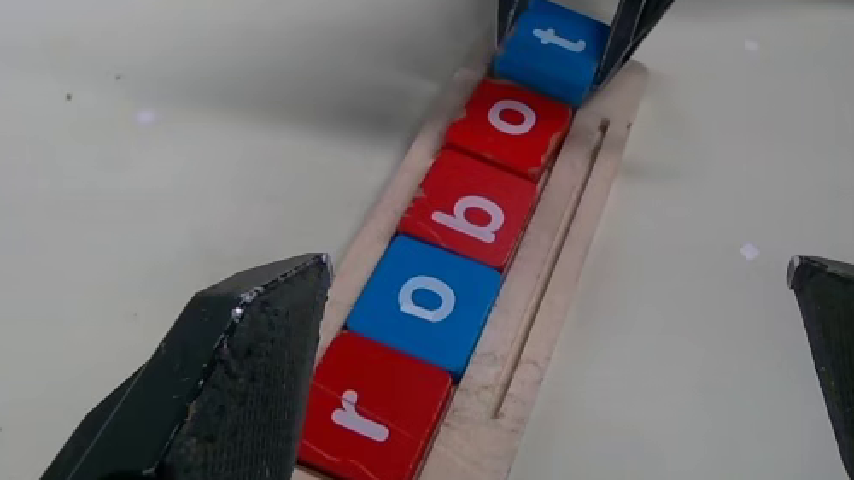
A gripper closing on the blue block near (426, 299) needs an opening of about 3.0 cm.
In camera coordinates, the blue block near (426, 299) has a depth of 16.4 cm.
